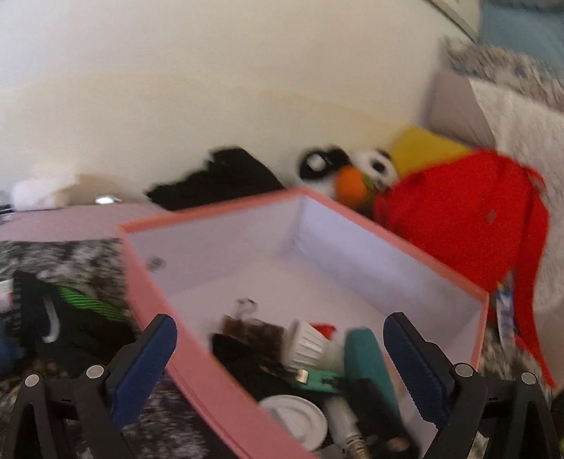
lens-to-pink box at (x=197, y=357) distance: 15 cm
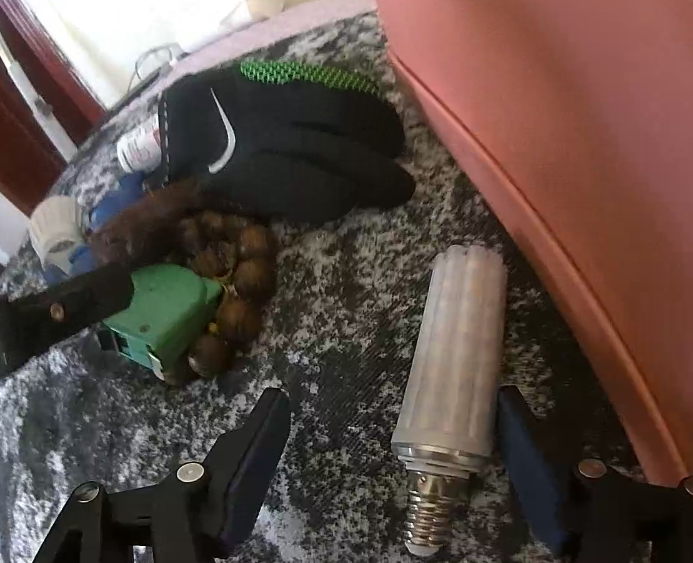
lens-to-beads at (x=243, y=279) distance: 17 cm
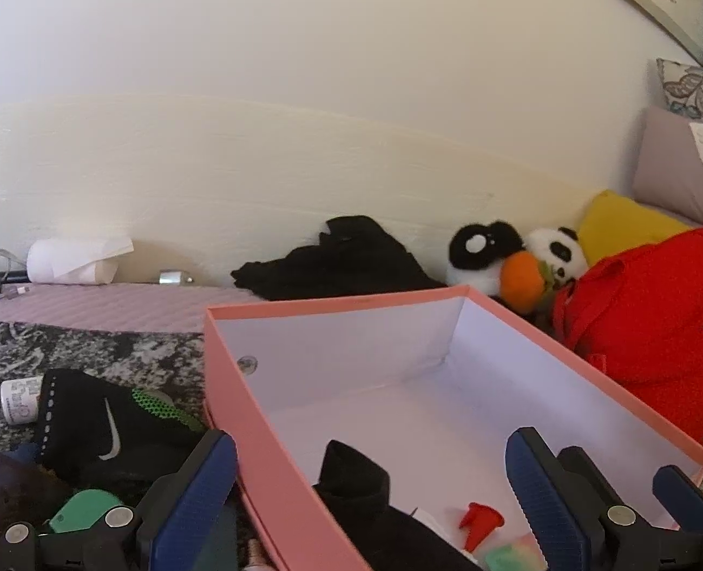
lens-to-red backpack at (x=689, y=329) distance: 38 cm
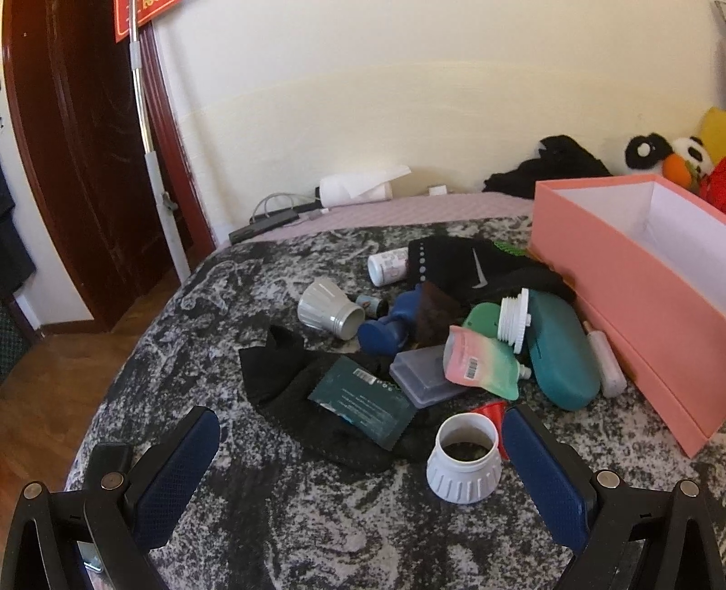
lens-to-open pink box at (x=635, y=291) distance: 23 cm
